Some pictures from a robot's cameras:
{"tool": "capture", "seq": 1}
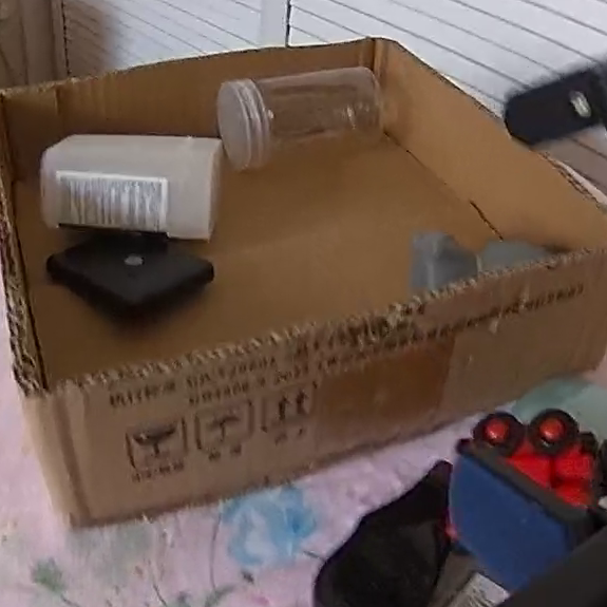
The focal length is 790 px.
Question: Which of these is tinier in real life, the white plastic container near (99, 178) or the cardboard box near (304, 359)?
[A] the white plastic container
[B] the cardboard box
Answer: A

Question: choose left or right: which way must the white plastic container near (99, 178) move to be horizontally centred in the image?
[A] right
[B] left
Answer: A

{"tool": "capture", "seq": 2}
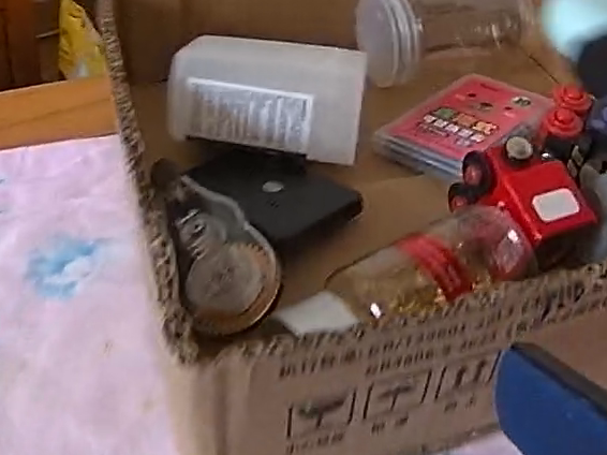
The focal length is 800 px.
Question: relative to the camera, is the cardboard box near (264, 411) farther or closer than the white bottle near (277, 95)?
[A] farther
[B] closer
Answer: B

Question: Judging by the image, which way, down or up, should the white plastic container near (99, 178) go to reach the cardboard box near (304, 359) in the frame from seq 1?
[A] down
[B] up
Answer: A

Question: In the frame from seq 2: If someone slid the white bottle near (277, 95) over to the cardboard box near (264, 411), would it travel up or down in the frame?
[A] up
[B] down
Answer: B

